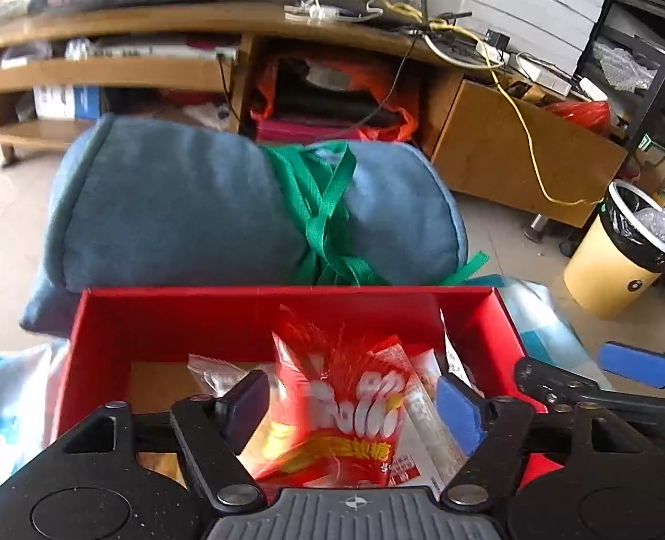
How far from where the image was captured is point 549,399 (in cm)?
14.6

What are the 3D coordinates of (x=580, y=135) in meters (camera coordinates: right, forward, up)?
(0.502, 0.650, 0.286)

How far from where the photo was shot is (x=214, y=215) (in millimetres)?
267

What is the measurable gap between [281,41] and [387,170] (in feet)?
1.67

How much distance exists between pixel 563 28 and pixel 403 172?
91.3 cm

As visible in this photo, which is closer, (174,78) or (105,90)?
(174,78)

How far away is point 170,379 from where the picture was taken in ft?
0.82

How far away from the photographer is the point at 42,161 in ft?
2.67

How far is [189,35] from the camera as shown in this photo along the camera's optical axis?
24.76 inches

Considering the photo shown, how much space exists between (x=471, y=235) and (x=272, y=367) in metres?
0.77

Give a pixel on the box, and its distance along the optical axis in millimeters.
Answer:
[96,334], 209 millimeters

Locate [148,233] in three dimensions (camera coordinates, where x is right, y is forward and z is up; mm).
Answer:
(-120, 234, 25)

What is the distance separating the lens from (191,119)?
82.8cm

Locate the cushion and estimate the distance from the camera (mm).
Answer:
[190,204], 260 mm

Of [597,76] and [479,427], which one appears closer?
[479,427]

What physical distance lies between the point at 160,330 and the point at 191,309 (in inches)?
1.20

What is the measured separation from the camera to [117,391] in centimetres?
22.4

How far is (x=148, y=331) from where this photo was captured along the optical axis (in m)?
0.24

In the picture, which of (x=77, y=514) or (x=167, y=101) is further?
(x=167, y=101)

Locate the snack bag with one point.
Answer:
[341,402]
